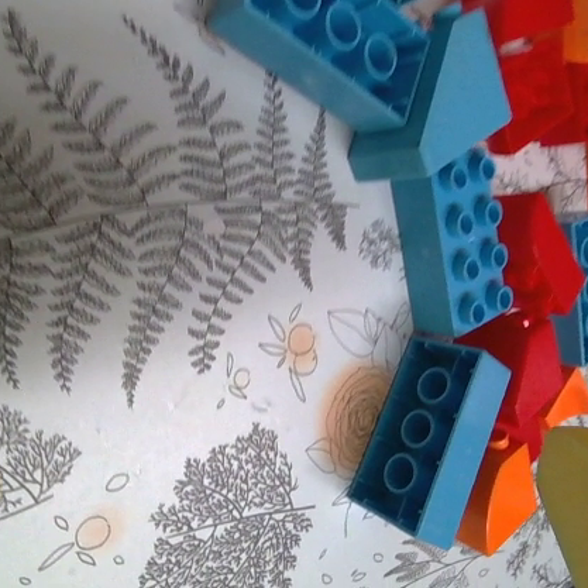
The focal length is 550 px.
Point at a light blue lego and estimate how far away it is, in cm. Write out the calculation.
Pixel: (415, 475)
Edge pixels: (397, 526), (461, 346)
Span in the image = sqrt((461 - 397)^2 + (526 - 346)^2) = 191 px
Real span ≈ 6.3 cm
Distance = focal length * real span / span in the image = 550 * 6.3 / 191 = 18.1 cm
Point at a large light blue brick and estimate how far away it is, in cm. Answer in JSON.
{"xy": [587, 330], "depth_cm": 23.7}
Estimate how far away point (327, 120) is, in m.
0.183
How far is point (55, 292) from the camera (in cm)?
13.7
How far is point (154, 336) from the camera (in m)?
0.152
